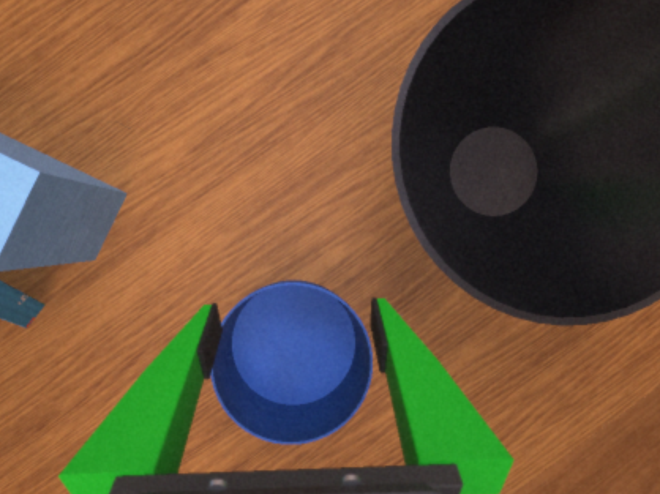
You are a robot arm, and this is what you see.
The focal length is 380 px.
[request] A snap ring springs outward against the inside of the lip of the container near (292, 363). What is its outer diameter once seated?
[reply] 0.085 m
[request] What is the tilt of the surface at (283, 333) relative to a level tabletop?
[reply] 0°
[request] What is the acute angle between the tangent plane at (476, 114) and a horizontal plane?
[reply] 50°
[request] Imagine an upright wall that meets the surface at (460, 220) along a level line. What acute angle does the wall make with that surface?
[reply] 39°
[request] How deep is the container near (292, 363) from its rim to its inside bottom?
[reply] 0.038 m
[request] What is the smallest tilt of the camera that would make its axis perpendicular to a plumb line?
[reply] 86°
